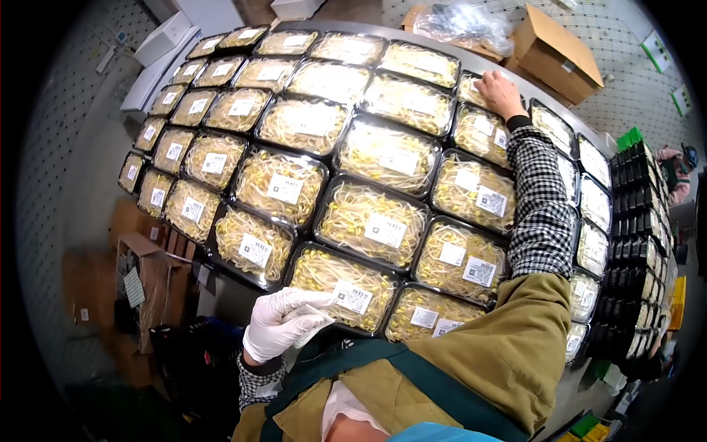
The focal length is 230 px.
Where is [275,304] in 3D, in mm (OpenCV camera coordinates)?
(-97, 86, 222)

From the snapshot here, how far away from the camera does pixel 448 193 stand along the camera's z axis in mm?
381

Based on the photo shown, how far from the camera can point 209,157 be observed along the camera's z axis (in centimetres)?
38.4

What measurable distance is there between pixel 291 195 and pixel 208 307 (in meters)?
1.721

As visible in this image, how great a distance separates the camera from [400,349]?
27.4 centimetres

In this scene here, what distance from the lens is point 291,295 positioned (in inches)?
9.05

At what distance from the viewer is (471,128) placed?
1.251 ft

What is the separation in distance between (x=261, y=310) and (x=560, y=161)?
25.23 inches

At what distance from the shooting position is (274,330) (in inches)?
8.79

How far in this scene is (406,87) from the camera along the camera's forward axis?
39.5cm

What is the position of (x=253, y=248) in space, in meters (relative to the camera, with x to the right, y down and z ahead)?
(-0.194, 0.043, 0.362)

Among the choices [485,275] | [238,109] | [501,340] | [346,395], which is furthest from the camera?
[238,109]

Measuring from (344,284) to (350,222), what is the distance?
0.100m

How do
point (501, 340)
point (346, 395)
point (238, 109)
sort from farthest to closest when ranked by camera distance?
point (238, 109)
point (346, 395)
point (501, 340)

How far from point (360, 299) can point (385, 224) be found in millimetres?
129

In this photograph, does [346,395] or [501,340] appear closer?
[501,340]

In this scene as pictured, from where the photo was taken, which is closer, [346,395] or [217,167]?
[346,395]

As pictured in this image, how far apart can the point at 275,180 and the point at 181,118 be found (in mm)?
414

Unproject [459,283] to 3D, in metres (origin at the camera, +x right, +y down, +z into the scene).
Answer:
(0.160, 0.101, 0.356)

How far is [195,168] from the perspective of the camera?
1.269ft

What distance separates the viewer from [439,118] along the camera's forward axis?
1.285ft

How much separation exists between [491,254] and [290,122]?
0.447 metres

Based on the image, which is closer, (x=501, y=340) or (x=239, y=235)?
(x=501, y=340)
